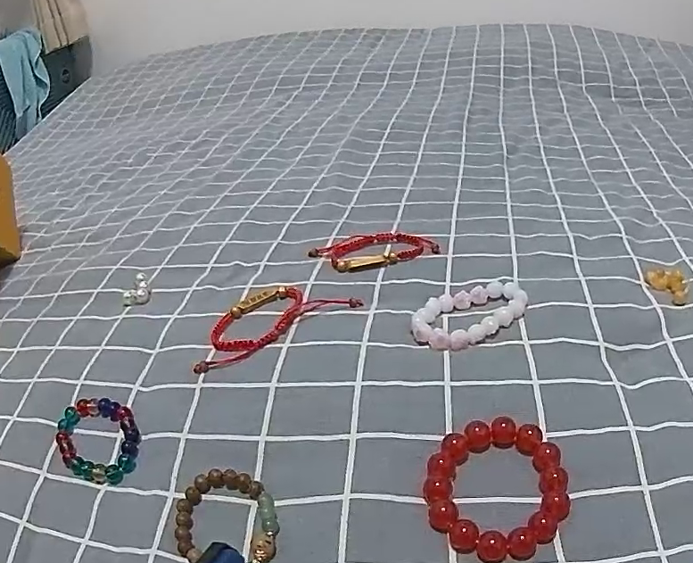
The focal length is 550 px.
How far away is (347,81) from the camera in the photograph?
0.939 metres

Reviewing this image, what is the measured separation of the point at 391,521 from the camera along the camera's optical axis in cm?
23.1

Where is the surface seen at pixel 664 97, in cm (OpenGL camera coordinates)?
(51.7, 34.8, -80.5)

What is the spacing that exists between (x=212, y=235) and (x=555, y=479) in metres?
0.379

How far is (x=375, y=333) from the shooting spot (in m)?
0.346

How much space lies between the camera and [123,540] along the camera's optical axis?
0.807 ft

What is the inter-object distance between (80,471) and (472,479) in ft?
0.740

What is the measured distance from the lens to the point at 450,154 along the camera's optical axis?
636 millimetres

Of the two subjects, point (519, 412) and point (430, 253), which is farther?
point (430, 253)

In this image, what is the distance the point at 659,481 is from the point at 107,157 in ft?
2.872

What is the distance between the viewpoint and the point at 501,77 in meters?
0.883

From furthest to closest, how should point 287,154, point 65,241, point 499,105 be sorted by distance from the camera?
point 499,105, point 287,154, point 65,241

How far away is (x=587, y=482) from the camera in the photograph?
23.2cm

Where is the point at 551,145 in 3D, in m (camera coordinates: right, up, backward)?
(0.247, 0.179, -0.647)

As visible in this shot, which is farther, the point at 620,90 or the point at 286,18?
the point at 286,18

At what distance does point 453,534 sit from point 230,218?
394 mm

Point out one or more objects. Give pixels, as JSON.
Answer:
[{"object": "multicolour glass bead bracelet", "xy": [99, 442]}, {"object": "red bead bracelet", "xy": [496, 487]}, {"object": "brown wooden bead bracelet", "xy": [226, 518]}, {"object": "pink-white bead bracelet", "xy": [469, 313]}]

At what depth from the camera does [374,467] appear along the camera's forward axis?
258mm
